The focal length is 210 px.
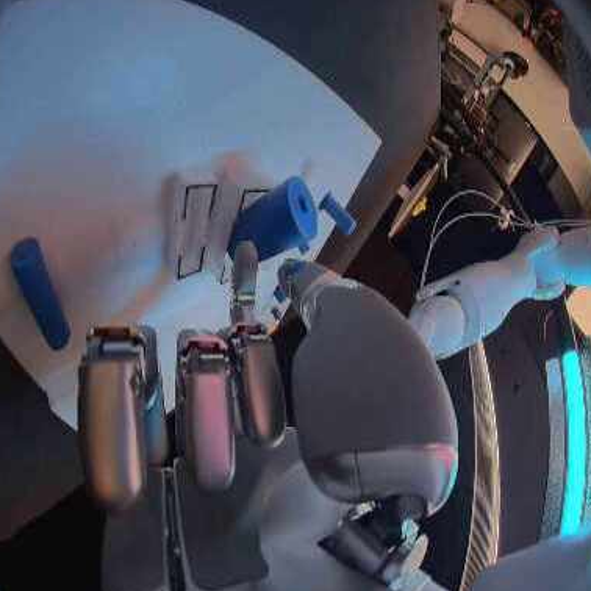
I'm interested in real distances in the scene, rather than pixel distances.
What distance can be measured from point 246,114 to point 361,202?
0.321 metres

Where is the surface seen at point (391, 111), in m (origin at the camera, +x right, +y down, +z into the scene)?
(0.131, -0.197, 0.227)

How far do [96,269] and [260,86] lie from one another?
0.395 ft

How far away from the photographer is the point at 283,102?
4.48 inches

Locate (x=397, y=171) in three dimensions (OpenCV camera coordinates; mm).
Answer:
(244, -237, 436)

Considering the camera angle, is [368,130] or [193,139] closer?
[193,139]

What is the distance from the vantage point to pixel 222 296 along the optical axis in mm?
205

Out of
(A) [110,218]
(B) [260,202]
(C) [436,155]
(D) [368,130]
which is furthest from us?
(C) [436,155]

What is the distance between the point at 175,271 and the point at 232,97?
0.089m

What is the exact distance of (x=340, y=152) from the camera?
0.659 feet

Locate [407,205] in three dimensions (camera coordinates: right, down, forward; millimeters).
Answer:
(848, -549, 1421)

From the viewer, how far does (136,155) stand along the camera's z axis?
2.73 inches

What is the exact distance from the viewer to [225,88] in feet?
0.271

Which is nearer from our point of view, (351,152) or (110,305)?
(110,305)

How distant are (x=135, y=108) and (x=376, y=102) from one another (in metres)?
0.231

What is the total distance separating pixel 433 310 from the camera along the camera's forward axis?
295mm

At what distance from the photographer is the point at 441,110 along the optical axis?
1.318ft

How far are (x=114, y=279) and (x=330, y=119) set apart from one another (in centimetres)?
18.7

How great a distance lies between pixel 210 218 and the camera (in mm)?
114

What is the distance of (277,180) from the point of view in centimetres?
15.8

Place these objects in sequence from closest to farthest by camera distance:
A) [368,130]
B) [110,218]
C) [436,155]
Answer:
[110,218], [368,130], [436,155]

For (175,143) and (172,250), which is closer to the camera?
(175,143)
